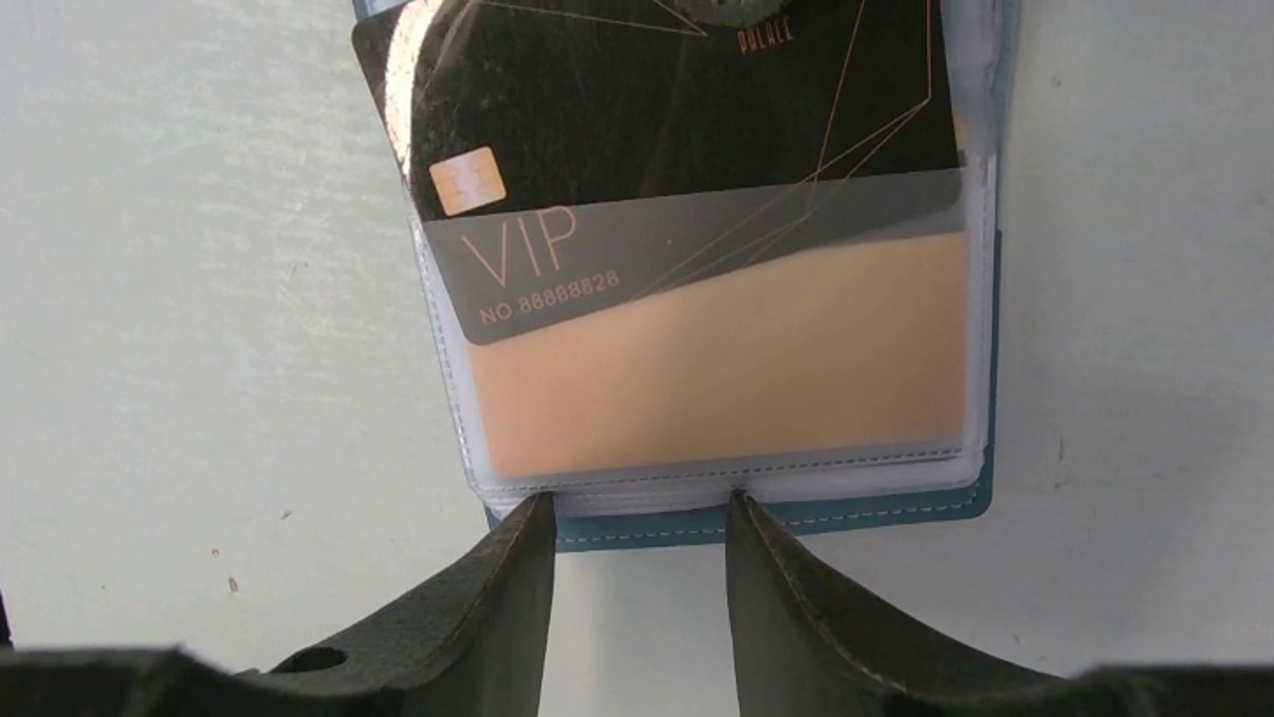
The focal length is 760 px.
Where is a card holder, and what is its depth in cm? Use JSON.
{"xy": [703, 191], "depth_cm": 12.0}
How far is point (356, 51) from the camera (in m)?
0.12
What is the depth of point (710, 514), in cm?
15.1
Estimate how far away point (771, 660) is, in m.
0.09
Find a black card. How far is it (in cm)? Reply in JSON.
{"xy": [642, 149], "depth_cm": 11.9}
